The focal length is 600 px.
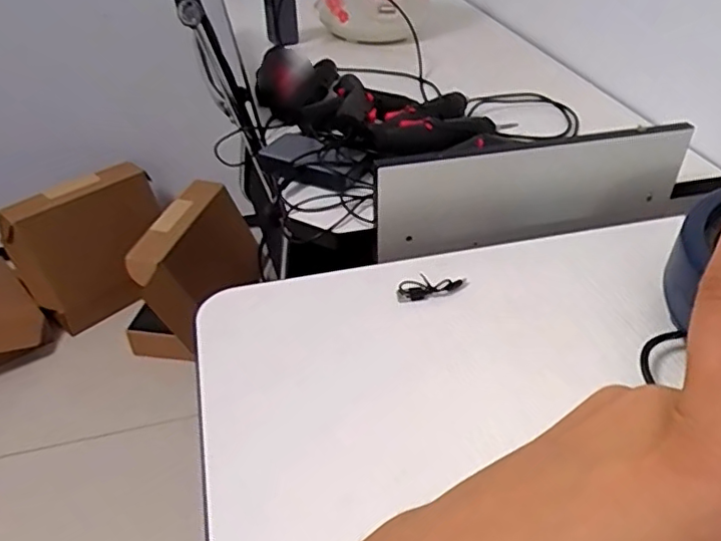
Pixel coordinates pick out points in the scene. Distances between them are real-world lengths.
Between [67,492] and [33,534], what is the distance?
94mm

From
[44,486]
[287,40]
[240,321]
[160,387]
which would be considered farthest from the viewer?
[160,387]

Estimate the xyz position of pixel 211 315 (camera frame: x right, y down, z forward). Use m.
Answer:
(-0.141, 0.043, 0.581)

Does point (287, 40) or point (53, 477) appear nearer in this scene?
point (287, 40)

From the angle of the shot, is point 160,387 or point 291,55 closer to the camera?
point 291,55

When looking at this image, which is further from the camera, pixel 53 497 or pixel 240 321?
pixel 53 497

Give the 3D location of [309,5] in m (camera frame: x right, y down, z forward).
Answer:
(-0.106, -0.559, 1.269)

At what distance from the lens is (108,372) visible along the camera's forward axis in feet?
4.87

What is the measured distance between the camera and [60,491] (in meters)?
1.28

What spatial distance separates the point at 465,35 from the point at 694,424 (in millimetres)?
1103

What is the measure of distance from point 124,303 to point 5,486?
1.577ft

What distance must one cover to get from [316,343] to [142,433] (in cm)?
88.8

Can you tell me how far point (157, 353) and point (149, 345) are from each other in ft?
0.09

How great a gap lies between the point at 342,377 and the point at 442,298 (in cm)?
12.8

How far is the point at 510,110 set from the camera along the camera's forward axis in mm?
912

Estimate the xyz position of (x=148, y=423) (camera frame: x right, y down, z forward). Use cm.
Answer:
(-45.8, 33.1, 134.1)

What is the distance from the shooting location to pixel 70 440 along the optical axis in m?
1.31

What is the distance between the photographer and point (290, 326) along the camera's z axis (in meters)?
0.59

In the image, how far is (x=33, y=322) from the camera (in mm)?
1542

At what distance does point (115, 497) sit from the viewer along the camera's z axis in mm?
1301

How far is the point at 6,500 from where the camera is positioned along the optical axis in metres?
1.26

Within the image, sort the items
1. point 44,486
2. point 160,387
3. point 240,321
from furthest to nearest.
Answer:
1. point 160,387
2. point 44,486
3. point 240,321

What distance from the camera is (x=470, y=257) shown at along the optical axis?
618 millimetres
